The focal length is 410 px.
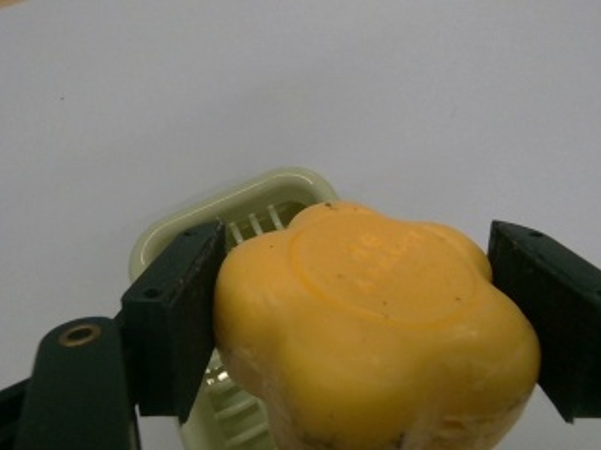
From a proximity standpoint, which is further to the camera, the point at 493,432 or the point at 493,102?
the point at 493,102

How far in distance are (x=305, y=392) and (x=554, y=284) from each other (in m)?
0.048

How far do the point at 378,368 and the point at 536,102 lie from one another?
0.696ft

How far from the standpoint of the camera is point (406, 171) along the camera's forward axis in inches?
7.94

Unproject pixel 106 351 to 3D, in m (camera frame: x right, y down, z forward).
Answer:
(-0.029, 0.019, 0.062)

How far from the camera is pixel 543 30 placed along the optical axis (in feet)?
0.774

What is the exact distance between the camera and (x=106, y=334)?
0.214ft

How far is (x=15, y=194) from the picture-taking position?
0.675 feet

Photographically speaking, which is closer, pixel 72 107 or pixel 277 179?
pixel 277 179

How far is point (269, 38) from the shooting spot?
241 mm

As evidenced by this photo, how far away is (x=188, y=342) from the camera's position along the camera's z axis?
2.87 inches

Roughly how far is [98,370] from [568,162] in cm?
22.3

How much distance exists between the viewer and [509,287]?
83 millimetres

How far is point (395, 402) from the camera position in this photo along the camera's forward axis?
0.060m

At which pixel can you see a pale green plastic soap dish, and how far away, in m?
(241, 201), 0.166 m

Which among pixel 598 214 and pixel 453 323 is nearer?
pixel 453 323

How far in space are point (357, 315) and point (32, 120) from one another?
231 millimetres

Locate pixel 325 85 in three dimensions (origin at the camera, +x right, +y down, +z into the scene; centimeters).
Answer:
(1.4, -7.8, 22.6)
